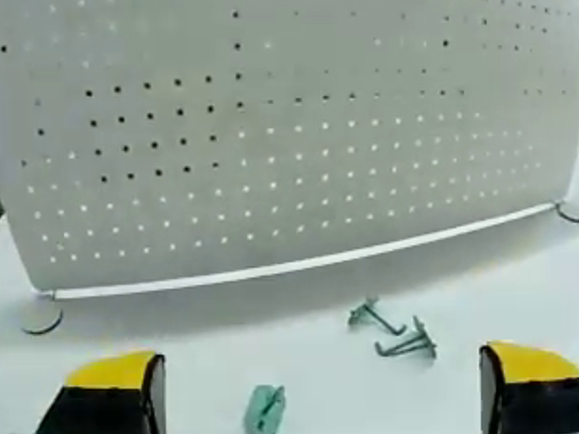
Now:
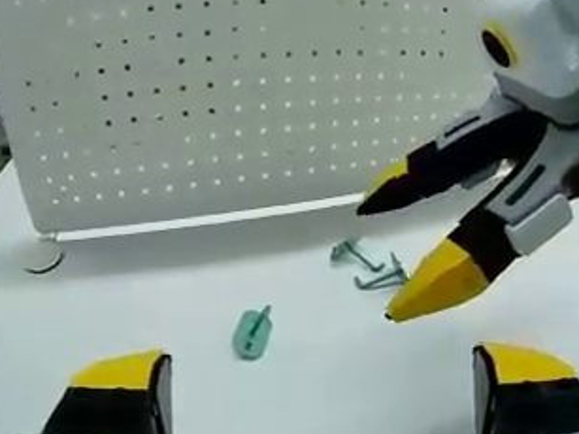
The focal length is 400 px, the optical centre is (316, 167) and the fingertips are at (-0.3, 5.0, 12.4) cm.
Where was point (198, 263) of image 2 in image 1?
[206, 327]
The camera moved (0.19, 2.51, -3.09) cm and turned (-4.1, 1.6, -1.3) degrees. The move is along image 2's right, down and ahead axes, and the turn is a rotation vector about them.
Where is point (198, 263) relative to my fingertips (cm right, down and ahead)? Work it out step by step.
Same point in image 1: (206, 327)
Lens distortion: too large to triangulate
Depth ~ 36.6 cm
Right of the camera ~ -11.3 cm
Down from the camera ~ 9.2 cm
Offset = (right, down, depth) - fingertips = (-11.3, 9.2, 36.6) - (-0.3, 5.0, 12.4) = (-11.0, 4.2, 24.2) cm
Would the fingertips close on that exact spot? no
